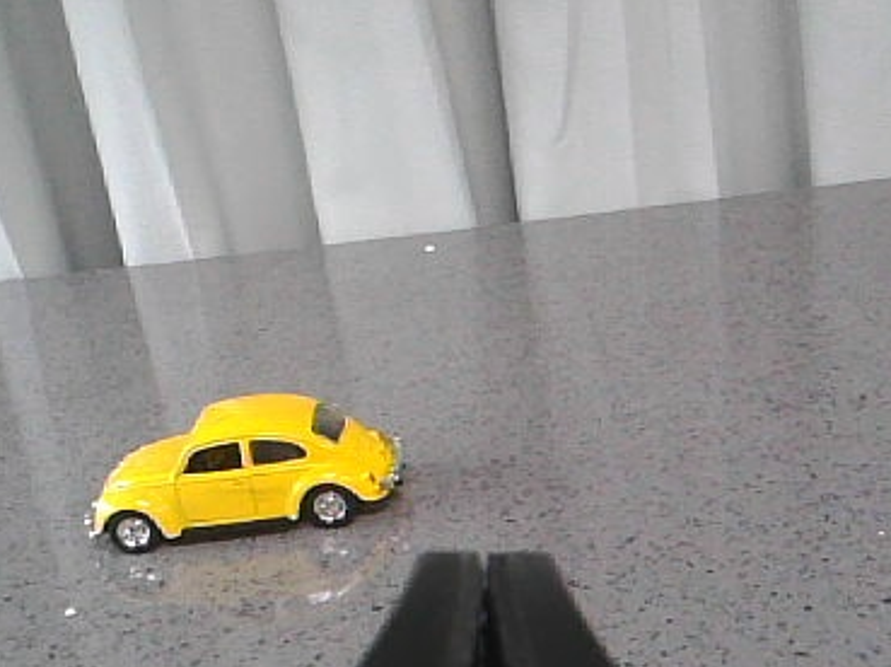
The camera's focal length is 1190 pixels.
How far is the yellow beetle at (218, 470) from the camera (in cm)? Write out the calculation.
Physical span ≈ 10.3 cm
Opposite edges: (106, 485), (400, 446)
Span in the image = √((400 - 106)² + (485 - 446)²) = 297 px
Depth = focal length × physical span / span in the image = 1190 × 10.3 / 297 = 41.3 cm
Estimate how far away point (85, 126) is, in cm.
78.5
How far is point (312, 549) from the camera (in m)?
0.401
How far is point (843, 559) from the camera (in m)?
0.353
